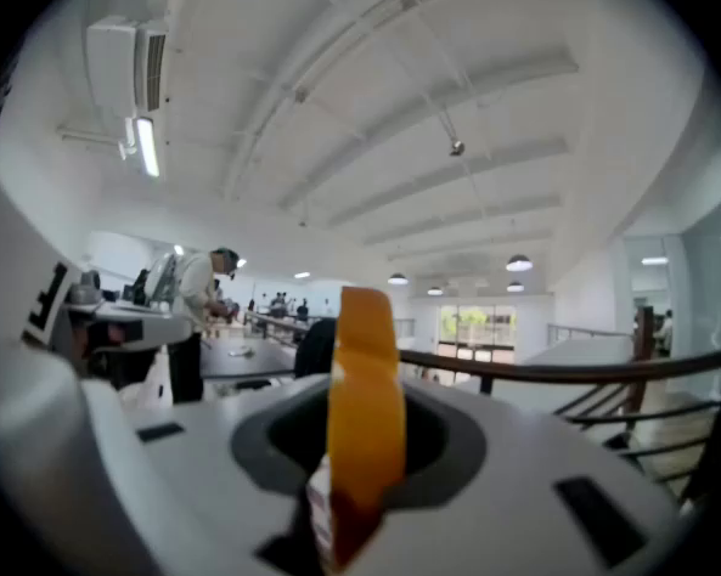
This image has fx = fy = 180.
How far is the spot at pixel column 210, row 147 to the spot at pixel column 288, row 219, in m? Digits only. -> 2.4
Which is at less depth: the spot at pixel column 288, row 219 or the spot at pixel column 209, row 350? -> spot at pixel column 209, row 350
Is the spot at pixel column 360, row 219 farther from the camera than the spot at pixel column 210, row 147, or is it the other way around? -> spot at pixel column 360, row 219
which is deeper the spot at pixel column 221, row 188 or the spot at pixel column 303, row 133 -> spot at pixel column 221, row 188
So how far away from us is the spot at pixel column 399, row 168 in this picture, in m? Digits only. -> 2.8
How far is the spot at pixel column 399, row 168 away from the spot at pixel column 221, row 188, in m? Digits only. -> 3.5
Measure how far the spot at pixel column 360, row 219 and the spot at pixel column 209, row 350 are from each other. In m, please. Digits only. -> 4.2
